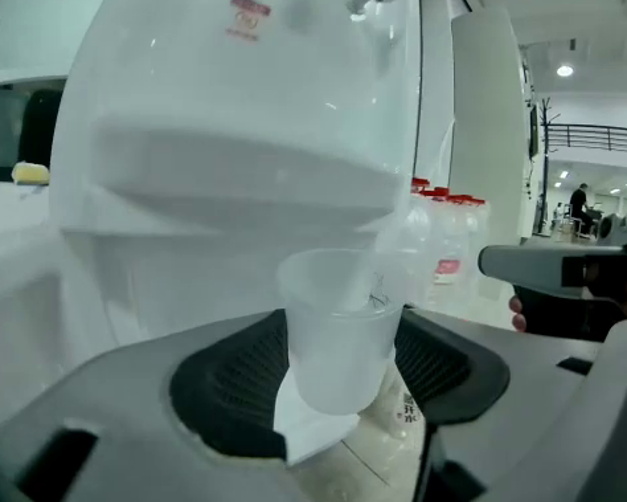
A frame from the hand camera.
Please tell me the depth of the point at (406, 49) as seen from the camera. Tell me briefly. Depth: 14.4 centimeters.
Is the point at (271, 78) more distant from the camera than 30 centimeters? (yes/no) no
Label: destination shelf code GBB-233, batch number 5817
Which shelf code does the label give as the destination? GBB-233
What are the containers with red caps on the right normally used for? They are normally used for storing liquids.
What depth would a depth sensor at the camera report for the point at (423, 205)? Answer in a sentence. The camera is 48.7 centimeters from the point at (423, 205).
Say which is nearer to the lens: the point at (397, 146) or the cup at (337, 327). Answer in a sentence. I'd say the cup at (337, 327).
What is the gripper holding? Cup
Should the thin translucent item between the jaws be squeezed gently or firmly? Gently
